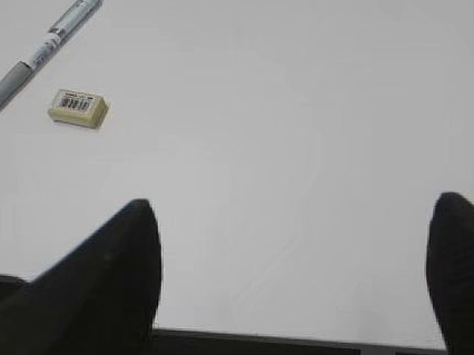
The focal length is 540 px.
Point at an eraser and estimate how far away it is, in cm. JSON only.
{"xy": [77, 107], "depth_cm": 38.1}
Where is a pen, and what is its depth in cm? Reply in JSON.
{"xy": [41, 56], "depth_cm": 41.1}
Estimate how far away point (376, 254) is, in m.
0.340
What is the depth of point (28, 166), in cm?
36.9
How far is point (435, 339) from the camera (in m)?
0.314
